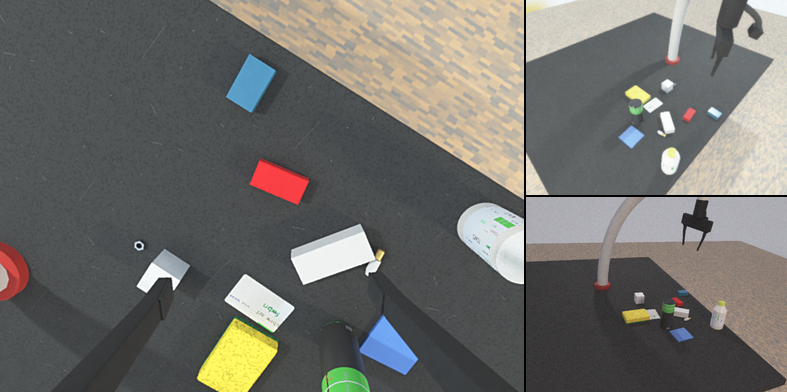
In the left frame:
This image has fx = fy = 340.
- the cube at (164, 268) distance from lens (millimetres): 440
- the surface at (405, 46) distance from lens (millimetres): 1129
- the surface at (7, 359) distance from lens (millimetres): 565
- the can at (340, 359) distance from lens (millimetres): 405
- the plug at (374, 262) distance from lens (millimetres): 437
- the bottle at (495, 238) distance from lens (millimetres): 348
- the surface at (33, 347) observed depth (millimetres): 552
- farthest of the surface at (339, 77) and the block at (279, 181): surface at (339, 77)
